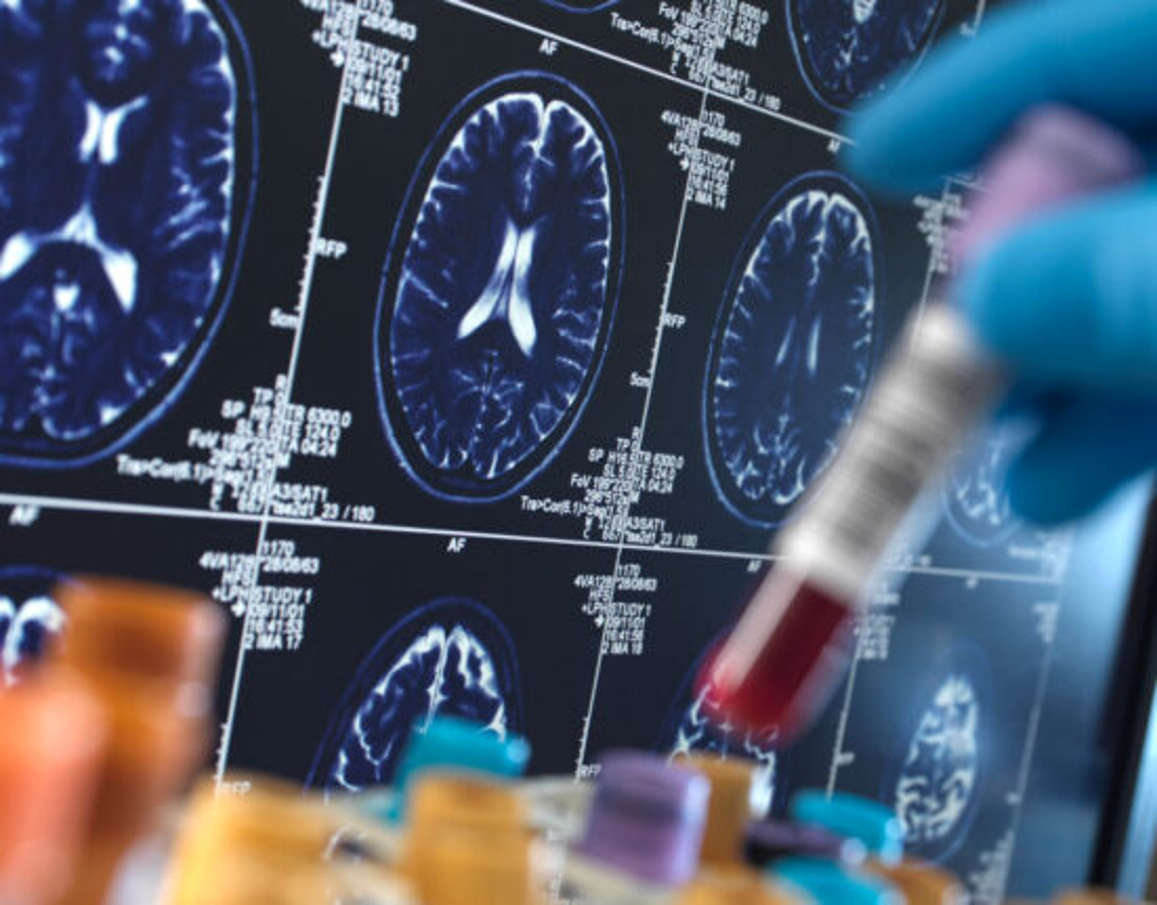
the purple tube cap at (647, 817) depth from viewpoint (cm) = 30.2
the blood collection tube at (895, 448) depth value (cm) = 26.5
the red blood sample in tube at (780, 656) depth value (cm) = 26.6
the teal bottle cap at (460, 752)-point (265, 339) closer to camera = teal bottle cap at (460, 752)
